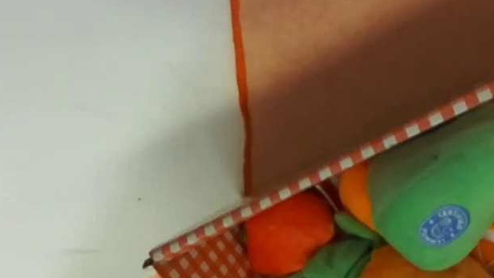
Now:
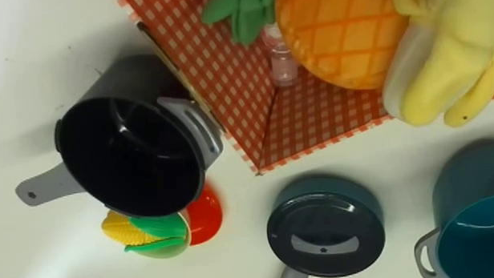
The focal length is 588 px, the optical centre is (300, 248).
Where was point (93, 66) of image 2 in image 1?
out of view
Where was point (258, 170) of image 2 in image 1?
out of view
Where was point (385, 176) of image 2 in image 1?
out of view
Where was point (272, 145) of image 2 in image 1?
out of view
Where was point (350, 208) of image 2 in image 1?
out of view
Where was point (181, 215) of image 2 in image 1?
out of view
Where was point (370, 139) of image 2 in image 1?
out of view
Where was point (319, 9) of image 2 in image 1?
out of view
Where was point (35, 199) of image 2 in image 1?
out of view
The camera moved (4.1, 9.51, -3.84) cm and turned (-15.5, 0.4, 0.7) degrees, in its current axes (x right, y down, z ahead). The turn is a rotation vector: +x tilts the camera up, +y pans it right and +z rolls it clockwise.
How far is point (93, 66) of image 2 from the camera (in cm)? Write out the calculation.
In image 1: out of view, so can't triangulate
Depth by eye: about 49.9 cm
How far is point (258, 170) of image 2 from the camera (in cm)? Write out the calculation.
In image 1: out of view, so can't triangulate
Depth by eye: about 43.8 cm
